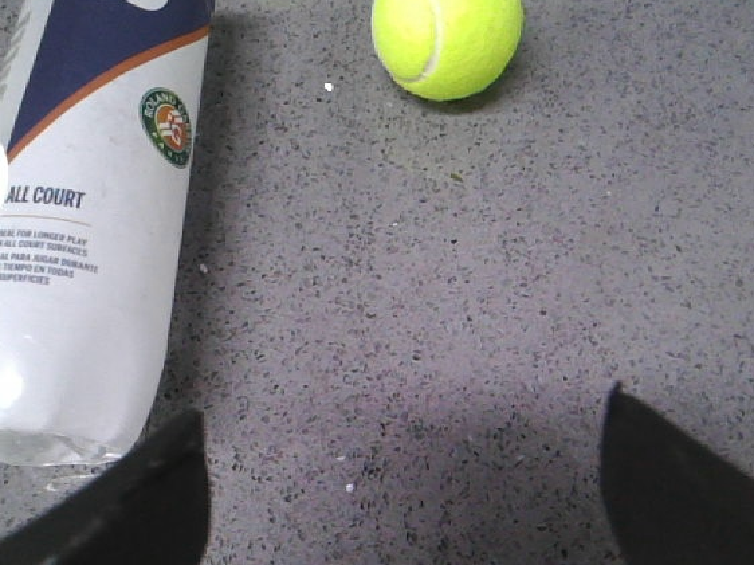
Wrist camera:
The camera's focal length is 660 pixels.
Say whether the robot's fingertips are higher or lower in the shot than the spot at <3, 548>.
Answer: Higher.
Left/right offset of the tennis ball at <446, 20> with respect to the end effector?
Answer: 1.7 cm to the right.
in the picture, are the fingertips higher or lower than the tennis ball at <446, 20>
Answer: Lower.
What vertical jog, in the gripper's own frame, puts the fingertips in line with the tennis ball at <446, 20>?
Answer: 7.1 cm up.
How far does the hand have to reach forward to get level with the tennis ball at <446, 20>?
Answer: 19.2 cm.
